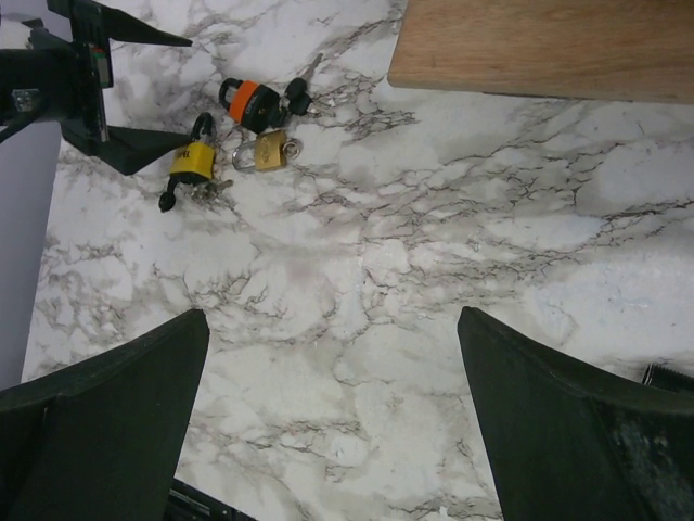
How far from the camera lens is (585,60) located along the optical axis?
11.46 inches

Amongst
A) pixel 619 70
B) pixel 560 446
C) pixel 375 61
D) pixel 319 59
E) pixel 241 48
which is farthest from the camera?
pixel 241 48

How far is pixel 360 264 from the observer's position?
0.372 metres

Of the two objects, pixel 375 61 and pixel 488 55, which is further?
pixel 375 61

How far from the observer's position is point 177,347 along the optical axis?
12.0 cm

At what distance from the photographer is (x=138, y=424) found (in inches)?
3.82

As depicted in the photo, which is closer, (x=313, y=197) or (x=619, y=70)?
(x=619, y=70)

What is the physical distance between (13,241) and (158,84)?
33.3 cm

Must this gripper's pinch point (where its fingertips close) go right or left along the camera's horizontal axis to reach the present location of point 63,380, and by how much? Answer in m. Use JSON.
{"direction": "left", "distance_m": 0.052}

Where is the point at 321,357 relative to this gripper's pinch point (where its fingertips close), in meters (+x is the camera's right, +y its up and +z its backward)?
(-0.019, -0.065, -0.232)

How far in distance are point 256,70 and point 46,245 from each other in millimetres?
418

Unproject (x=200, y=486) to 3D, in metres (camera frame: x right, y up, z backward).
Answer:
(-0.154, -0.229, -0.432)

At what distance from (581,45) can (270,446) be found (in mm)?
414

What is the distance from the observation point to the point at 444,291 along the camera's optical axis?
13.20 inches

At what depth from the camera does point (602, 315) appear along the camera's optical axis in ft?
0.931

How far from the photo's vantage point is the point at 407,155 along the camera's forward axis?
1.184 feet

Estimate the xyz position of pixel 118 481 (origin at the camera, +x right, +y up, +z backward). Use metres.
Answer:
(-0.048, -0.046, -0.088)

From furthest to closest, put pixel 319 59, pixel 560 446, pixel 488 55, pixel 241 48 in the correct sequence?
pixel 241 48, pixel 319 59, pixel 488 55, pixel 560 446

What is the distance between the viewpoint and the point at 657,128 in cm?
27.9

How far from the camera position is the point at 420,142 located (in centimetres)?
35.7

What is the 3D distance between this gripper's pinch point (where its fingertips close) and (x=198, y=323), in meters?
0.044

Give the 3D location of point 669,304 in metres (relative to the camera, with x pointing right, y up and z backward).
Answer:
(0.203, -0.026, -0.267)

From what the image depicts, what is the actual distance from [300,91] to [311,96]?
1.1 cm

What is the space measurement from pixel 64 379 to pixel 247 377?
1.134ft

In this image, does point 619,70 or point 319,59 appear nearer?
point 619,70

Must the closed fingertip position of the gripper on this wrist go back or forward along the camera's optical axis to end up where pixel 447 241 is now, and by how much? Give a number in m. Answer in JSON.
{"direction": "forward", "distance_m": 0.189}

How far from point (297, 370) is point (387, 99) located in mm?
257
